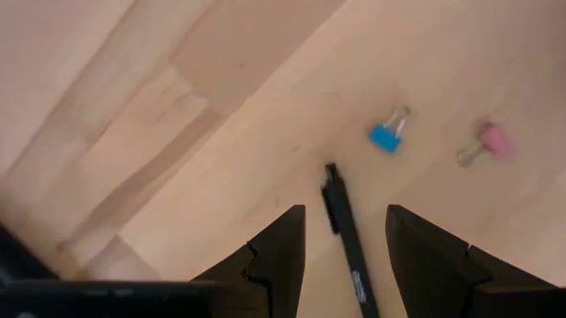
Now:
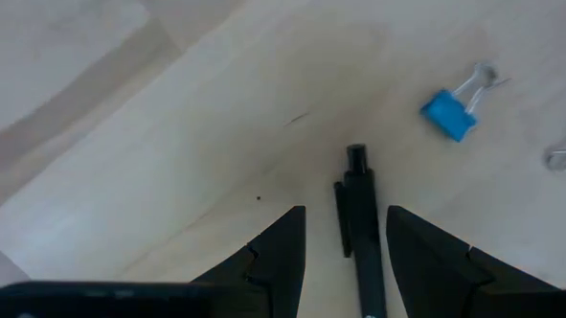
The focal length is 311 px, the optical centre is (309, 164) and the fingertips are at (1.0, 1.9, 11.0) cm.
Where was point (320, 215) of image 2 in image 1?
[314, 209]
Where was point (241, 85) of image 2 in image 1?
[261, 134]
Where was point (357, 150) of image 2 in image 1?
[331, 167]
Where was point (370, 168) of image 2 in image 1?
[341, 176]
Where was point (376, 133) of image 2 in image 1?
[342, 154]
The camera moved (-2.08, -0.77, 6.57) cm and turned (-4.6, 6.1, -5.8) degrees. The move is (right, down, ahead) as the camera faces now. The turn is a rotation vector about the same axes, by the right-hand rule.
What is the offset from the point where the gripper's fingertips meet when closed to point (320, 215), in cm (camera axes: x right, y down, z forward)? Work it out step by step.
Same point in image 1: (314, 209)
Lens distortion: small
Corrected for the turn = (314, 209) rotated by (4.6, -6.1, 5.8) degrees = (278, 183)
Parallax in x = 278 - 320 = -42 px
Pixels from centre = 278 - 309 = -31 px
Depth = (focal length · move right - pixels from centre · move ahead) / parallax = (311 · (-2.08) - (-31) · 6.57) / (-42) = (-646.88 - (-203.67)) / (-42) = -443.21 / (-42) = 10.6 cm
Right of the camera = (x - centre x) · depth / focal length = (320 - 309) · 10.6 / 311 = 0.4 cm
Down from the camera = (y - centre y) · depth / focal length = (215 - 164) · 10.6 / 311 = 1.7 cm
From the fingertips = (right, down, depth) - fingertips = (0.4, 1.7, 10.6) - (1.0, 1.9, 11.0) = (-0.6, -0.2, -0.4) cm
Is that point where the fingertips would close? yes
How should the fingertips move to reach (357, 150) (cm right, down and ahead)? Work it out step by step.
Same point in image 1: (331, 167)
Lens distortion: small
Corrected for the turn = (331, 167) rotated by (4.6, -6.1, 5.8) degrees = (299, 143)
Parallax in x = 299 - 357 = -58 px
Pixels from centre = 299 - 309 = -10 px
Depth = (focal length · move right - pixels from centre · move ahead) / parallax = (311 · (-2.08) - (-10) · 6.57) / (-58) = (-646.88 - (-65.7)) / (-58) = -581.18 / (-58) = 10.0 cm
Right of the camera = (x - centre x) · depth / focal length = (357 - 309) · 10.0 / 311 = 1.5 cm
Down from the camera = (y - centre y) · depth / focal length = (150 - 164) · 10.0 / 311 = -0.5 cm
From the fingertips = (right, down, depth) - fingertips = (1.5, -0.5, 10.0) - (1.0, 1.9, 11.0) = (0.5, -2.4, -1.0) cm
Is that point where the fingertips would close? no
